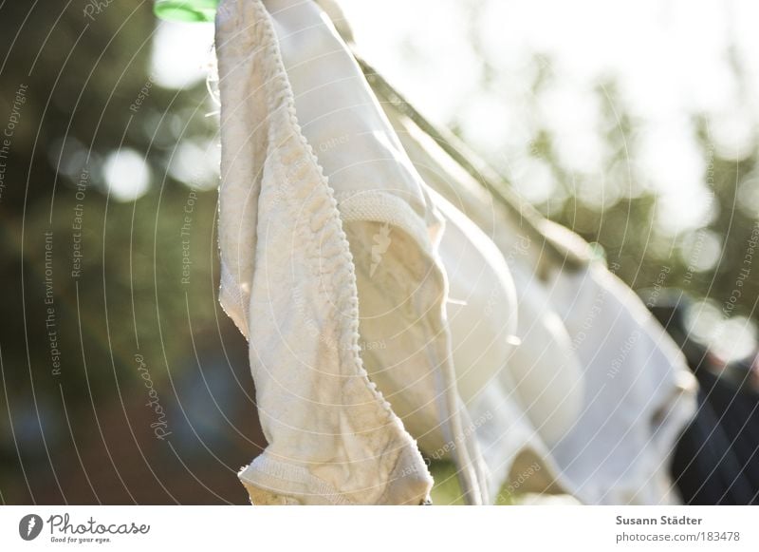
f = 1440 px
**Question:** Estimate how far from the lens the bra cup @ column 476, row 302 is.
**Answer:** Around 108.4 centimetres.

